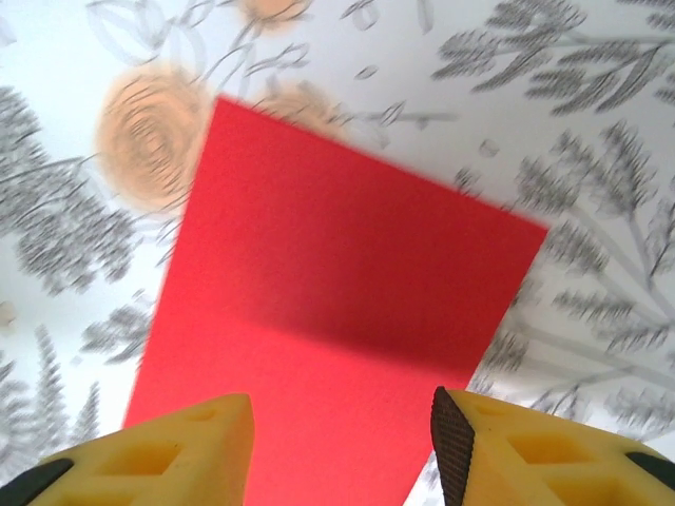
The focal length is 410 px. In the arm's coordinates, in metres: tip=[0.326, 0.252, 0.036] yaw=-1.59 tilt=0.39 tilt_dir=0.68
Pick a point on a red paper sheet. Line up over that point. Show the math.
Red paper sheet: at (339, 287)
Going straight down, the gripper lands at: (366, 367)
Error right in the picture ≈ -0.007 m
Error up in the picture ≈ 0.023 m
Picture right, in the arm's axes = (cos(yaw), sin(yaw)) = (cos(-1.59), sin(-1.59)) = (-0.019, -1.000)
Picture up, in the arm's axes = (-sin(yaw), cos(yaw)) = (1.000, -0.019)
Move = error right × picture right + error up × picture up = -0.007 × (-0.019, -1.000) + 0.023 × (1.000, -0.019) = (0.023, 0.007) m
New position = tip + move = (0.326, 0.252) + (0.023, 0.007) = (0.349, 0.259) m
Distance to move = √(0.023² + 0.007²) = 0.024 m
Lined up before the move (within 0.02 m)? 0.024 ≥ 0.02, so no
